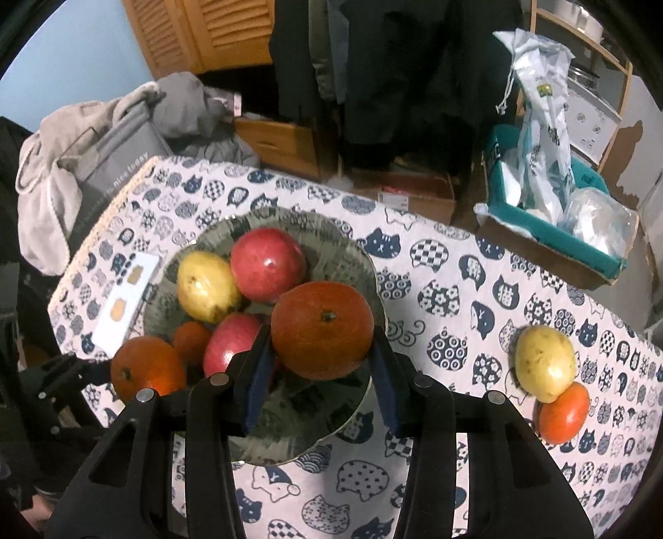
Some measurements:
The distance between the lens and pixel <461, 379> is 18 centimeters.
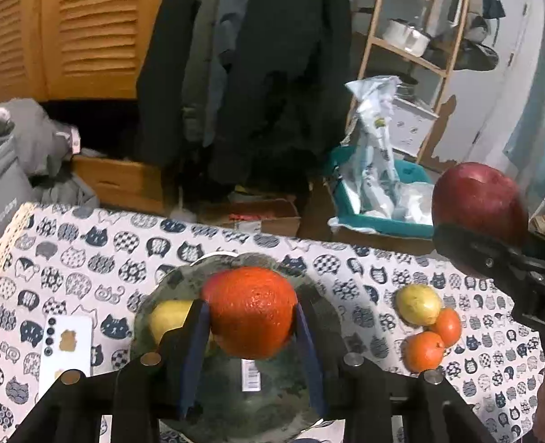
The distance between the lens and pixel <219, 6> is 39 centimeters.
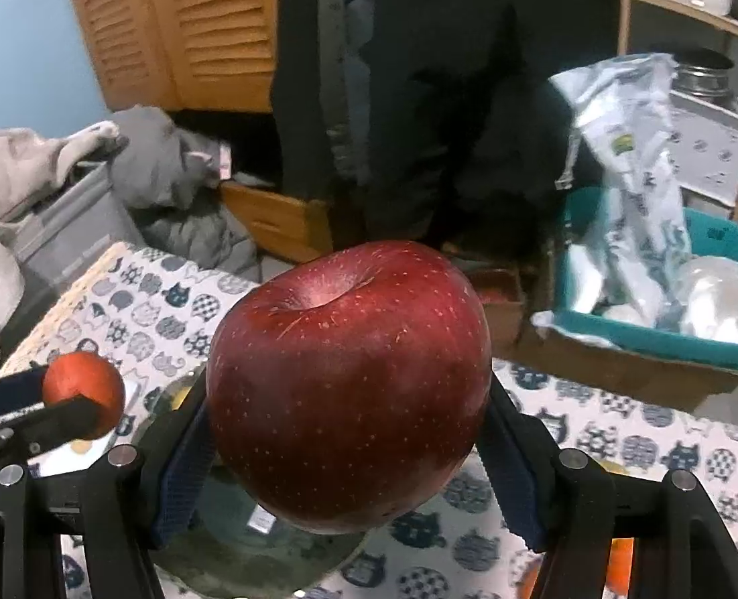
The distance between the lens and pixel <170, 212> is 85 centimeters.
